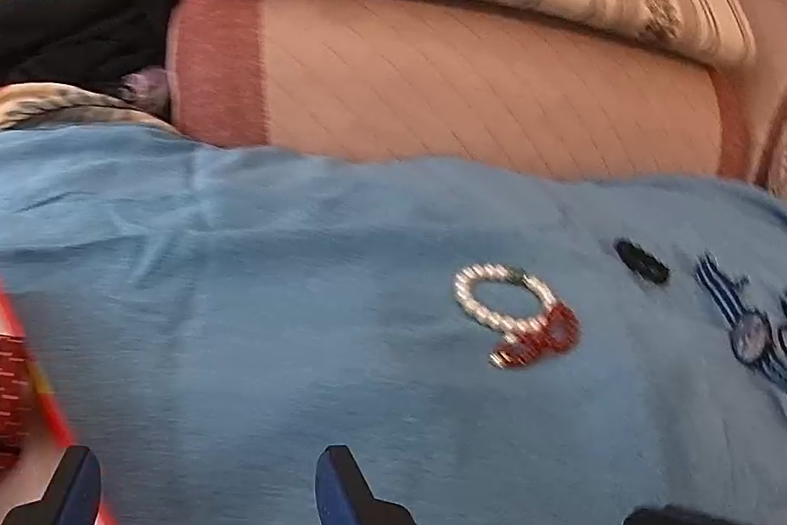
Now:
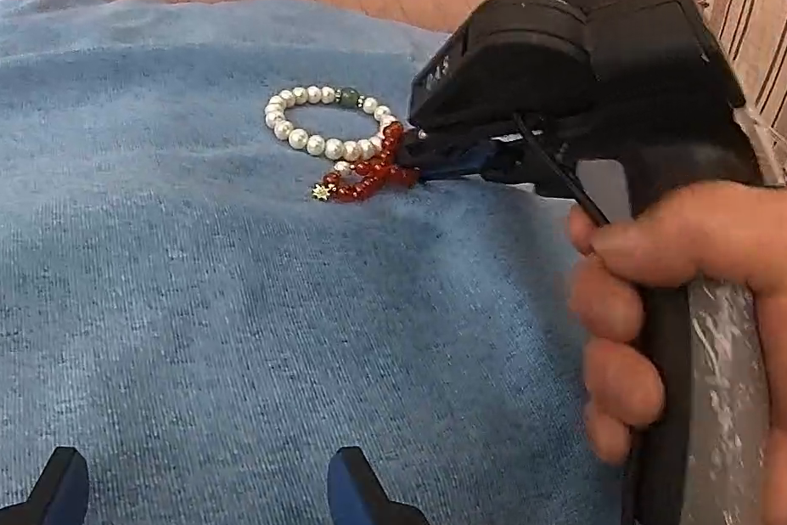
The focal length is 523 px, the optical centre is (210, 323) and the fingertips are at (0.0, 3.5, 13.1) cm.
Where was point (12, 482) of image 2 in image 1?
out of view
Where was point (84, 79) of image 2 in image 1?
[311, 255]
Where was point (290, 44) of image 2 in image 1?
[468, 223]
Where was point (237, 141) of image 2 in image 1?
[438, 318]
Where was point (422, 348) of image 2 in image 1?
[579, 490]
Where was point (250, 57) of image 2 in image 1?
[440, 239]
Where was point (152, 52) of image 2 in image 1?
[365, 236]
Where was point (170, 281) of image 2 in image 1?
[405, 440]
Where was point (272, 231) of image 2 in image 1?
[472, 399]
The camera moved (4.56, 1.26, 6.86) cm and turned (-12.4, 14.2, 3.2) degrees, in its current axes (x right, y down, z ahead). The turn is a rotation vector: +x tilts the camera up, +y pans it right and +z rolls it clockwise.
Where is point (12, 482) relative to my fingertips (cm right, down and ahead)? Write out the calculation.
Same point in image 1: out of view, so can't triangulate
Depth by eye: about 12.6 cm
Right of the camera: about -5.2 cm
Down from the camera: about 4.2 cm
Offset = (right, down, depth) - fingertips = (-5.2, 4.2, 12.6) - (0.0, 3.5, 13.1) = (-5.2, 0.7, -0.5) cm
Is that point where the fingertips would close? no
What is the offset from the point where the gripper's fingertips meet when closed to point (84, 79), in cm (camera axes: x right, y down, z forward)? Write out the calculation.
Same point in image 1: (311, 255)
Lens distortion: too large to triangulate
Depth by eye: about 24.8 cm
Right of the camera: about -6.6 cm
Down from the camera: about -12.8 cm
Offset = (right, down, depth) - fingertips = (-6.6, -12.8, 24.8) - (0.0, 3.5, 13.1) = (-6.6, -16.3, 11.7) cm
Is that point where the fingertips would close? no
